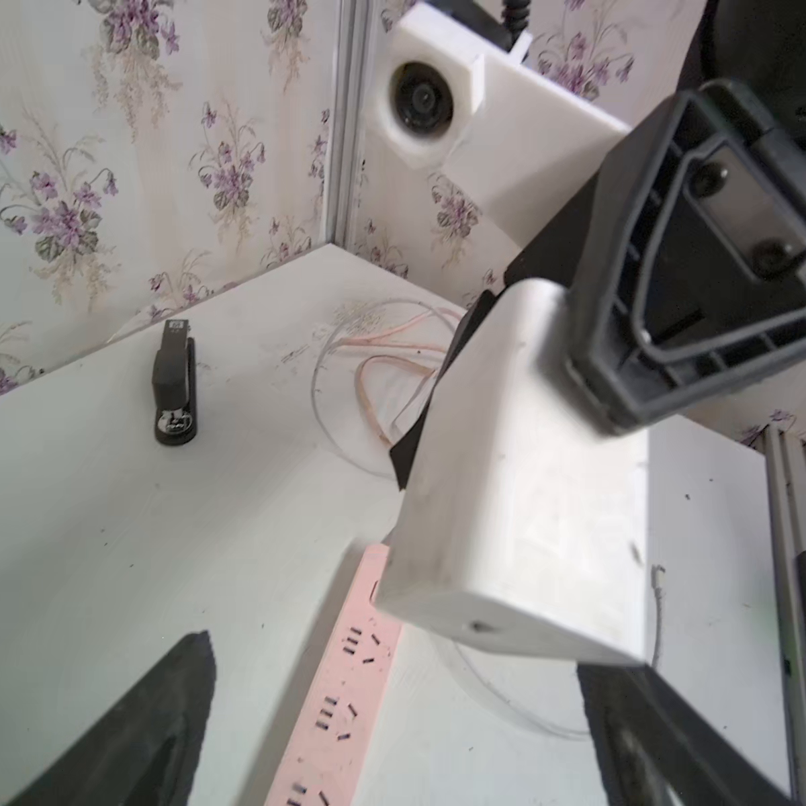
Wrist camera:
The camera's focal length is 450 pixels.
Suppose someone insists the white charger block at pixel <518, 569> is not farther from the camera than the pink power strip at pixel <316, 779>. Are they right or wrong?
Right.
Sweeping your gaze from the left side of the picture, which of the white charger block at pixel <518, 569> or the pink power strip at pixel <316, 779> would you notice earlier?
The pink power strip.
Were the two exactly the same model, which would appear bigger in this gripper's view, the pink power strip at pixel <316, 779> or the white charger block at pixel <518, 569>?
The white charger block.
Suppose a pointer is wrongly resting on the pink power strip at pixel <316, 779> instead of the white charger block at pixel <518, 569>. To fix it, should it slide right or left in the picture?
Right.
